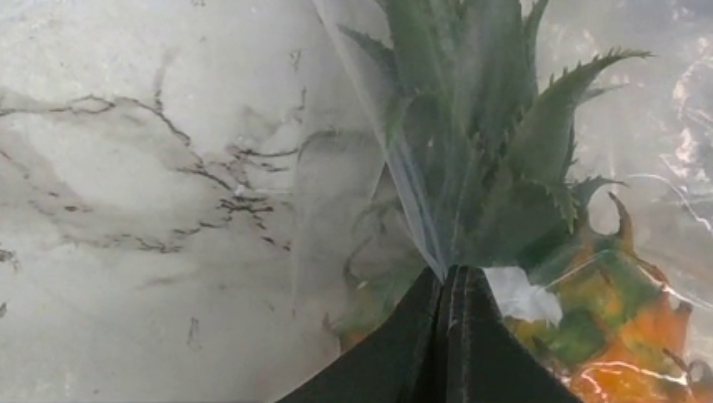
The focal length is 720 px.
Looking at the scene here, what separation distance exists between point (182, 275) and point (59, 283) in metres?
0.03

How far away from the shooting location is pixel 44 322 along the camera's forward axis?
0.703 ft

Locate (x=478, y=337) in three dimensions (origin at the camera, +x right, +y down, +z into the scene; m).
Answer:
(0.018, 0.019, 0.101)

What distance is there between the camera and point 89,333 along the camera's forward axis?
217 millimetres

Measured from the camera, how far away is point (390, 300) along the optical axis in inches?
9.20

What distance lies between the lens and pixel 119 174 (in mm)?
216

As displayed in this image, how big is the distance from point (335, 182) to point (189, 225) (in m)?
0.04

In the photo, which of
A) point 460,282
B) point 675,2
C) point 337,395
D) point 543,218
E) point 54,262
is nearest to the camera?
point 337,395

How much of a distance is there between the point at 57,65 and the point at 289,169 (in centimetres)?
6.8

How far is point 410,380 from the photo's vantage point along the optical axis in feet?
0.29

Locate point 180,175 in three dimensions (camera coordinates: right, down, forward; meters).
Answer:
(-0.049, -0.008, 0.220)

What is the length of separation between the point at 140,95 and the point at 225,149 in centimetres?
2.7

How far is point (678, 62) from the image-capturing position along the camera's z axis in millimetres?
252

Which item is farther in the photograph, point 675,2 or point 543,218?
point 675,2

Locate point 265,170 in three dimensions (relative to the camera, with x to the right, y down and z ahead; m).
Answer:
(-0.026, -0.009, 0.224)

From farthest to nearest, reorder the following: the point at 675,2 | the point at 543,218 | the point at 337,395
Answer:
the point at 675,2, the point at 543,218, the point at 337,395

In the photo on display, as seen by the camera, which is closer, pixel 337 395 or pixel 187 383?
pixel 337 395

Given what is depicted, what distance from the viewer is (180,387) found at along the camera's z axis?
8.75 inches

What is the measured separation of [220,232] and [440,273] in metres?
0.10

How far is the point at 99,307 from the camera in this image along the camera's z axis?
0.22 metres

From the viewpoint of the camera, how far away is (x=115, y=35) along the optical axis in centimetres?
21.5

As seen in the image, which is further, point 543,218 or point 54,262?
point 54,262

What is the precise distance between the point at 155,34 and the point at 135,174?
1.58 inches
